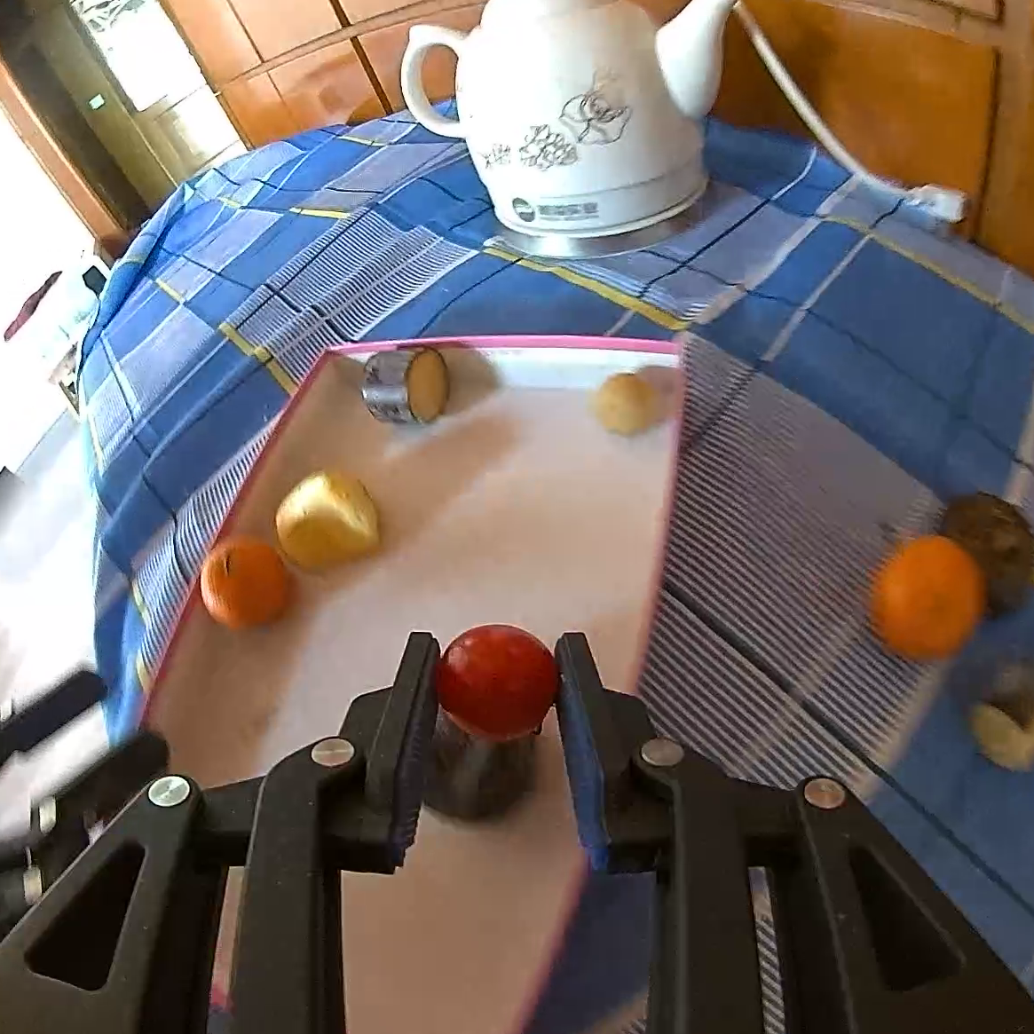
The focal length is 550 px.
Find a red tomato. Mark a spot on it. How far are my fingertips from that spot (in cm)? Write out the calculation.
Where the fingertips would meet: pixel (500, 652), depth ≈ 12.9 cm
Red tomato: pixel (494, 674), depth ≈ 10.5 cm
Forward = object depth - fingertip depth = 10.5 - 12.9 = -2.4 cm
Right of the fingertips ≈ -0.1 cm
Down from the fingertips ≈ -0.2 cm
Distance = sqrt(forward^2 + right^2 + down^2) = sqrt((-2.4)^2 + (-0.1)^2 + (-0.2)^2) = 2.4 cm
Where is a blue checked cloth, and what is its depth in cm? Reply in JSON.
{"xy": [873, 369], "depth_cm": 20.4}
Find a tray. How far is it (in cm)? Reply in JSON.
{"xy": [514, 509], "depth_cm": 22.2}
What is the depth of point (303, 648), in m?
0.216
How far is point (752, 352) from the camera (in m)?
0.227
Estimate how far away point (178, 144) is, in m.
2.924
